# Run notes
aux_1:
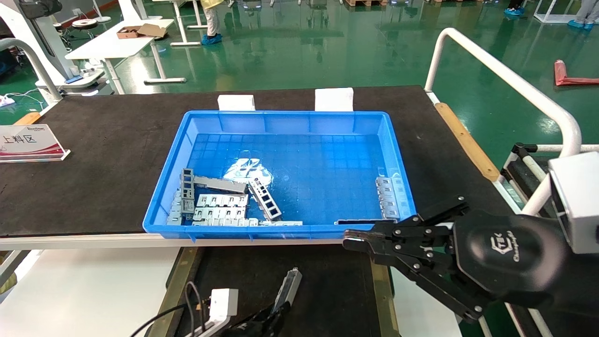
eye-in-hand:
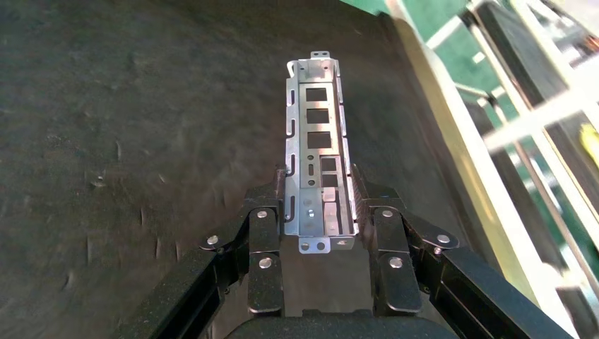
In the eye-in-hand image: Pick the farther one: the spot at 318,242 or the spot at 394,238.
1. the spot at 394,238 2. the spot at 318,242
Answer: 2
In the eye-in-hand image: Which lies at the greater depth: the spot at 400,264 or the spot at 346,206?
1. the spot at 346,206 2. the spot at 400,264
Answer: 1
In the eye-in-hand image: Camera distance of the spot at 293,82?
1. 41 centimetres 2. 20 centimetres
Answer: 2
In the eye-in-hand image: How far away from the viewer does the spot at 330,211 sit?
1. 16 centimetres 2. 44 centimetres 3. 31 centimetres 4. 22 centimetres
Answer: 1
